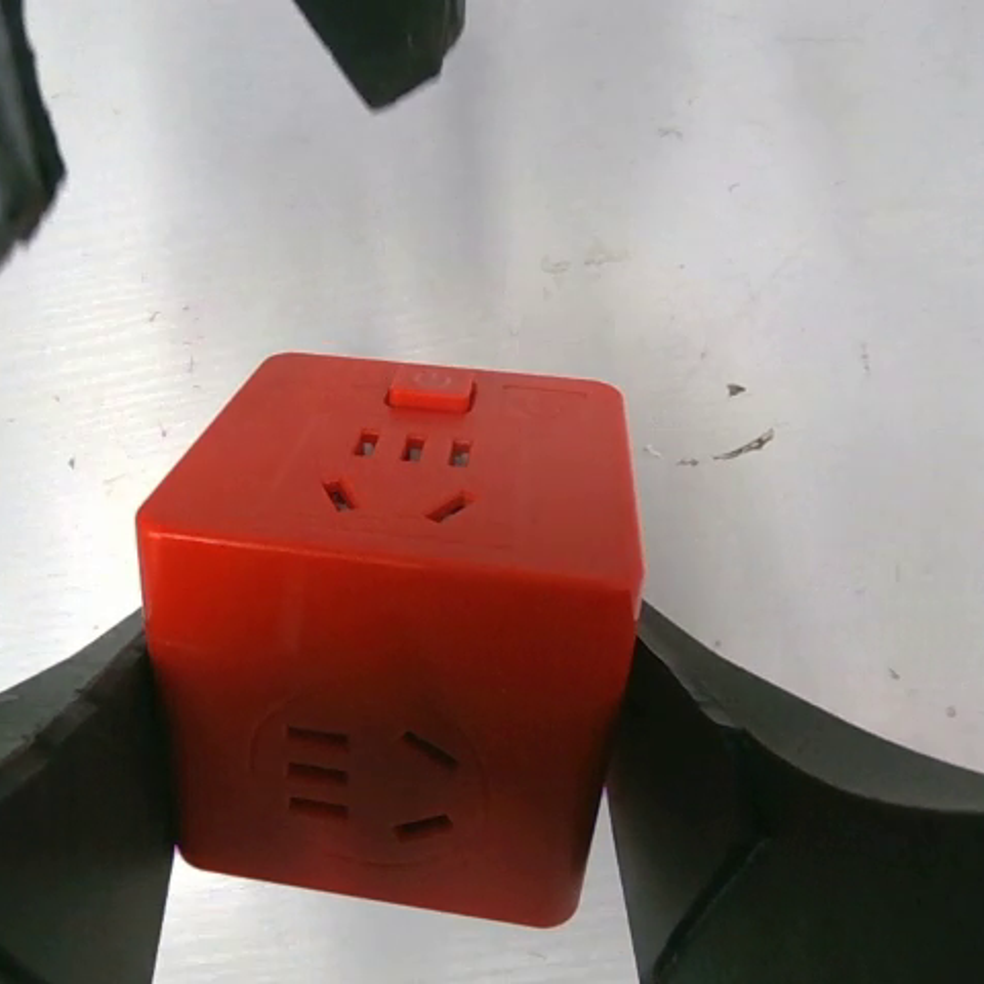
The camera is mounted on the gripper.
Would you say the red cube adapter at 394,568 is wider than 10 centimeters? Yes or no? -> No
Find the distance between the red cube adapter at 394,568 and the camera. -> About 9.8 centimeters
